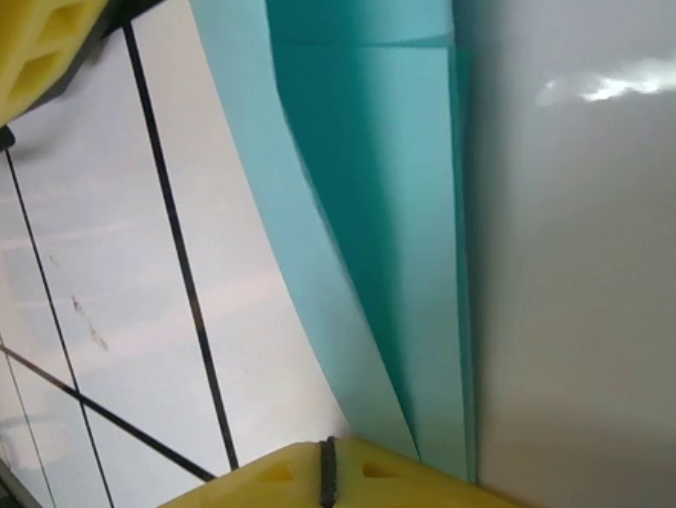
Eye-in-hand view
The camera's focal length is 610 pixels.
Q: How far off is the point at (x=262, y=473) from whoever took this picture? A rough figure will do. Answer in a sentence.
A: From the viewpoint of this photo, the point at (x=262, y=473) is 8 cm away.
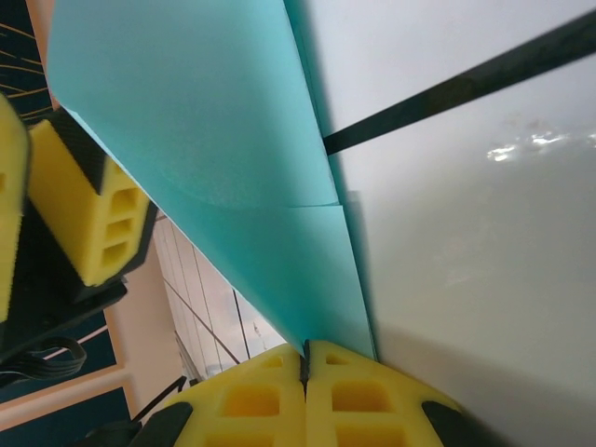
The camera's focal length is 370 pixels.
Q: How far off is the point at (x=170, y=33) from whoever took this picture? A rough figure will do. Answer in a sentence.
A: From the viewpoint of this photo, the point at (x=170, y=33) is 7 cm away.
